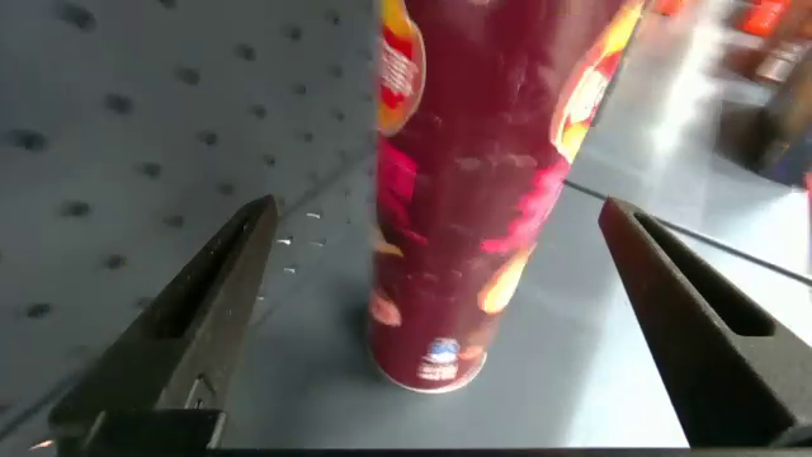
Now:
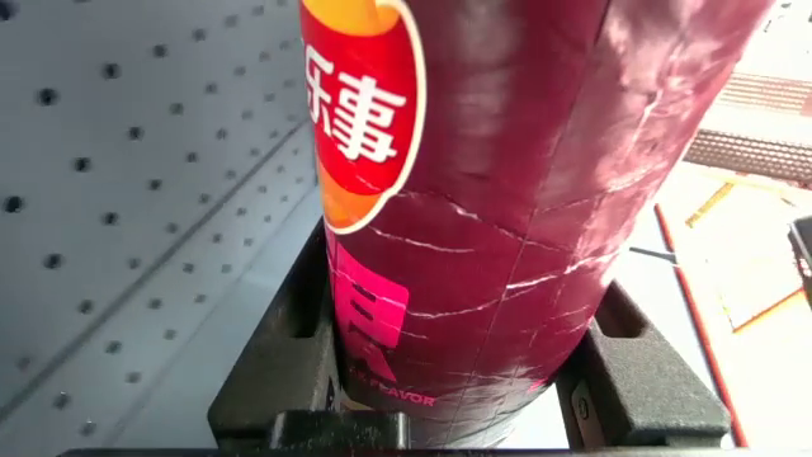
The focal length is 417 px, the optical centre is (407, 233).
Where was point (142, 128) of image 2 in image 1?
[343, 68]
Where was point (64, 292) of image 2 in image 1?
[271, 186]
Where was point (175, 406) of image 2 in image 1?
[318, 299]
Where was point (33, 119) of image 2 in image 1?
[284, 50]
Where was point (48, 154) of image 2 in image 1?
[286, 78]
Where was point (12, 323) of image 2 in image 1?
[241, 199]
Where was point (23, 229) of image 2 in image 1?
[262, 131]
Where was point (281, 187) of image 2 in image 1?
hidden
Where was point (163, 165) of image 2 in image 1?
[349, 101]
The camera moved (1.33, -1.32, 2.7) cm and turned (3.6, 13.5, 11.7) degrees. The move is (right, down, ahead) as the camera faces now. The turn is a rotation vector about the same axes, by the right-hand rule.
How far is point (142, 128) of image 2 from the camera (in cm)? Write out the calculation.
Same point in image 1: (343, 68)
Lens distortion: small
Corrected for the turn = (343, 68) rotated by (-3.6, -13.5, -11.7) degrees = (208, 114)
Shift in x = 208 − 142 = 66 px
Pixels from centre = 208 − 407 = -199 px
Depth = (focal length × move right − pixels from centre × move ahead) ÷ shift = (417 × 1.33 − (-199) × 2.7) ÷ 66 = (554.61 − (-537.3)) ÷ 66 = 1091.91 ÷ 66 = 16.5 cm
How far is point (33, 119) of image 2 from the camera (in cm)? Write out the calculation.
Same point in image 1: (284, 50)
Lens distortion: small
Corrected for the turn = (284, 50) rotated by (-3.6, -13.5, -11.7) degrees = (135, 103)
Shift in x = 135 − 33 = 102 px
Pixels from centre = 135 − 407 = -272 px
Depth = (focal length × move right − pixels from centre × move ahead) ÷ shift = (417 × 1.33 − (-272) × 2.7) ÷ 102 = (554.61 − (-734.4)) ÷ 102 = 1289.01 ÷ 102 = 12.6 cm
